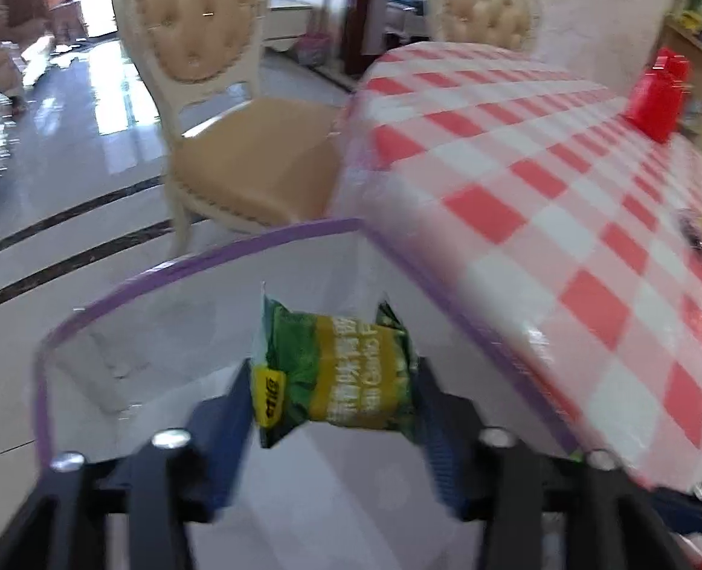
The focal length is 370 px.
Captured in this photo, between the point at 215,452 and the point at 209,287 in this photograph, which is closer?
the point at 215,452

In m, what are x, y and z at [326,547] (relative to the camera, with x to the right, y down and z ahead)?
(-0.014, 0.173, 0.201)

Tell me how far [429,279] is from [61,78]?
3966 mm

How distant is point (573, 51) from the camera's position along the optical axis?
3.750 feet

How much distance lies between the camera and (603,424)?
0.551ft

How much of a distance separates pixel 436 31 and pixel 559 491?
1412mm

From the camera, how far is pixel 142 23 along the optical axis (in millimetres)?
550

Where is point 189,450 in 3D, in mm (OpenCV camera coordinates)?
(-36, 38, 73)

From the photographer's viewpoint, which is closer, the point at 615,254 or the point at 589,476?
the point at 589,476

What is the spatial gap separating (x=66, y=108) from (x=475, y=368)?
302.8 cm

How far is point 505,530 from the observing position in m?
0.052

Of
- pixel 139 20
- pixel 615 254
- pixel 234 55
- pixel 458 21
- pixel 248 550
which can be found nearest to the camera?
pixel 248 550

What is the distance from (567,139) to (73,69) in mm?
4145

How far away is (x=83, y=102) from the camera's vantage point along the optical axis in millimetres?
1970

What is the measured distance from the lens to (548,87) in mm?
624

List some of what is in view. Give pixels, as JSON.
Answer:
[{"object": "red box", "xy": [654, 98]}]

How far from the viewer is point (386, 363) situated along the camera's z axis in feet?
0.359

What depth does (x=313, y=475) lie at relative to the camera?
0.230 m
